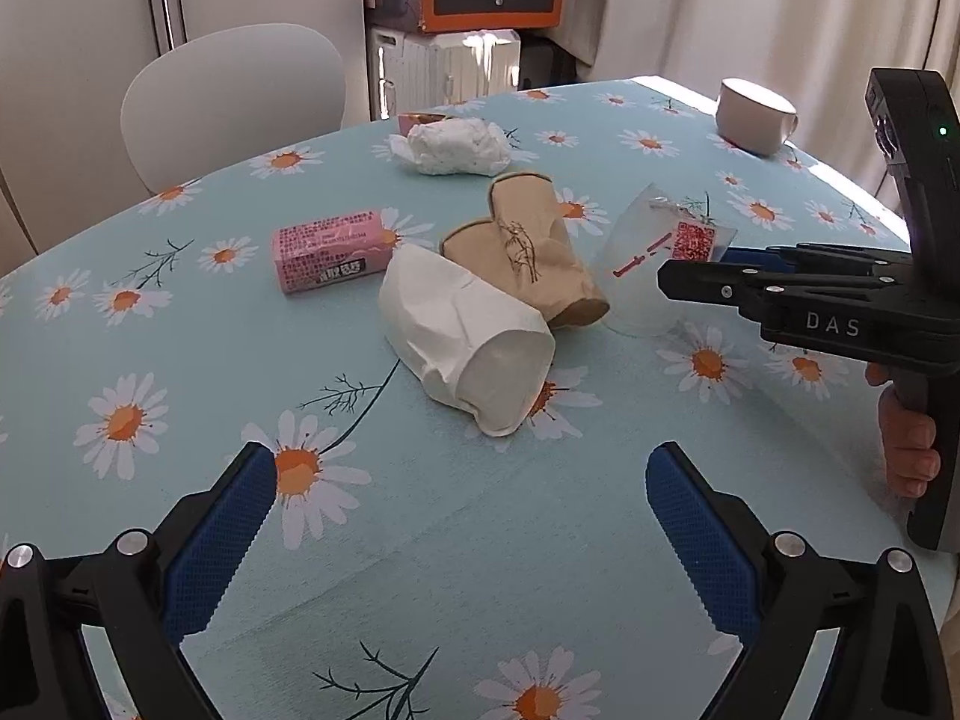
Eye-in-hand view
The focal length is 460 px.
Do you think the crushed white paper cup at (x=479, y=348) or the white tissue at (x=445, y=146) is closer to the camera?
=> crushed white paper cup
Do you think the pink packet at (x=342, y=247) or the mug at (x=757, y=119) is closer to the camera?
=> pink packet
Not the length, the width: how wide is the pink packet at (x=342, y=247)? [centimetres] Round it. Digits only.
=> 3
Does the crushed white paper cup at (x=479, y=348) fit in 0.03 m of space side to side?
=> no
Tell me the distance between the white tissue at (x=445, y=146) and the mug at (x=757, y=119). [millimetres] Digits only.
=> 365
